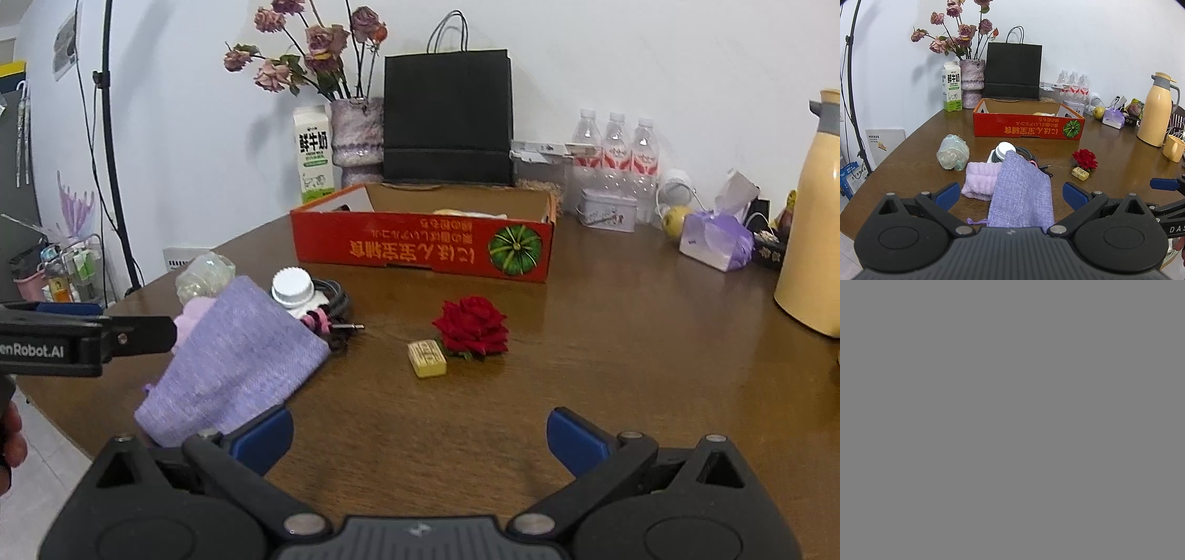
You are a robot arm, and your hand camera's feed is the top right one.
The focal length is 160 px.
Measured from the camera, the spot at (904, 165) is 30.3 centimetres away.
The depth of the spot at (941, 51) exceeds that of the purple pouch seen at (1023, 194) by 32.0 centimetres.
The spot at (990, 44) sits 63.8 centimetres from the camera.
